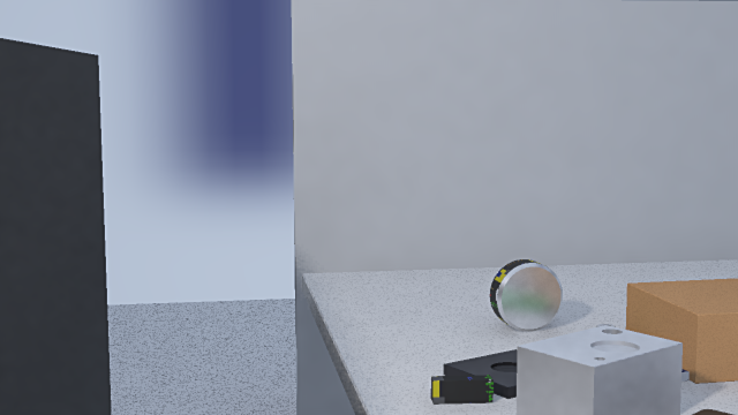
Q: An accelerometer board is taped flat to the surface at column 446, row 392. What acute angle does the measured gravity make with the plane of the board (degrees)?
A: 0°
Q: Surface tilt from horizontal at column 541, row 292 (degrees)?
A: 90°
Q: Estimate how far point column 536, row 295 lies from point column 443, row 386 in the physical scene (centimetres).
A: 30.8 cm
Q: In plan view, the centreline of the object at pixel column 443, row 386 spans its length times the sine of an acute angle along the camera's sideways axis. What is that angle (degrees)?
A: 86°
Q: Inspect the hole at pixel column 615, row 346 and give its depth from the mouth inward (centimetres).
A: 0.4 cm
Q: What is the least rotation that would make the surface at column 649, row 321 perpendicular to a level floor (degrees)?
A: 0°
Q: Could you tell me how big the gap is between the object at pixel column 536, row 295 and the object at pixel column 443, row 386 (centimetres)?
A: 25.1 cm
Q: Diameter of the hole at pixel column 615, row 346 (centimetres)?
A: 4.4 cm
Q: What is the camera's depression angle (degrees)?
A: 7°
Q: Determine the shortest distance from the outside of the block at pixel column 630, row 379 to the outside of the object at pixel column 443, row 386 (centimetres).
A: 4.4 cm
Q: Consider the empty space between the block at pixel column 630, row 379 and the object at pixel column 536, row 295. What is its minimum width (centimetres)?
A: 24.0 cm
